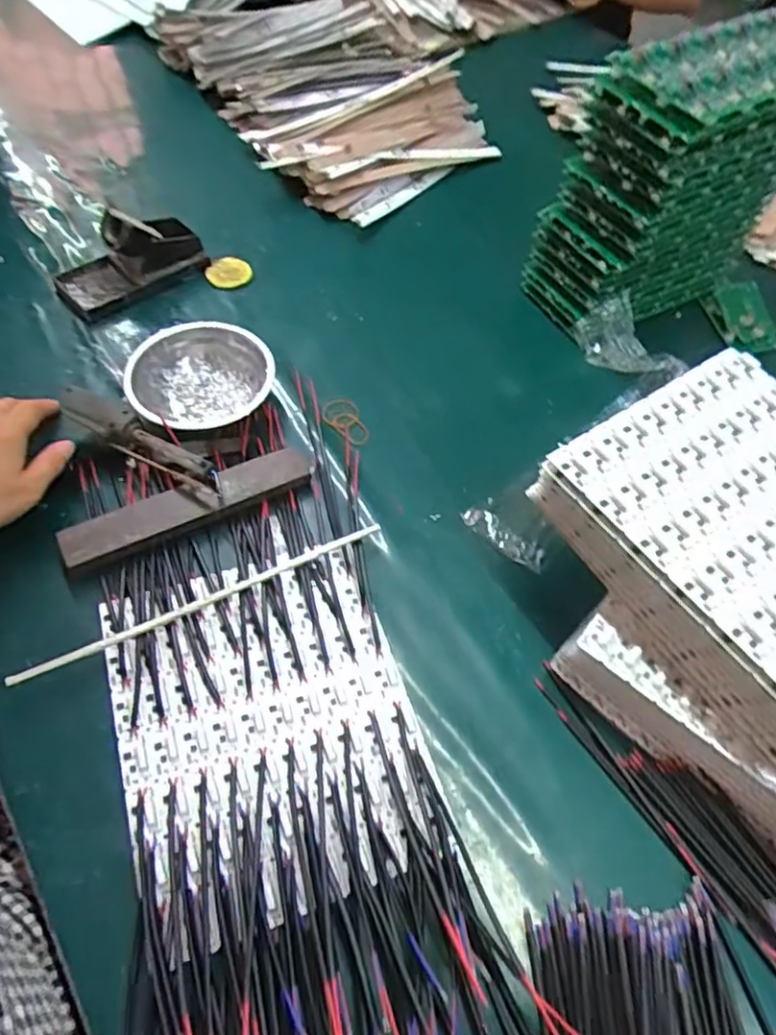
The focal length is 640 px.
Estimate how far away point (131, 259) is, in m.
0.62
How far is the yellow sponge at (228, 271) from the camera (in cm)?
69.3
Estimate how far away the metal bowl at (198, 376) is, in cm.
58.4
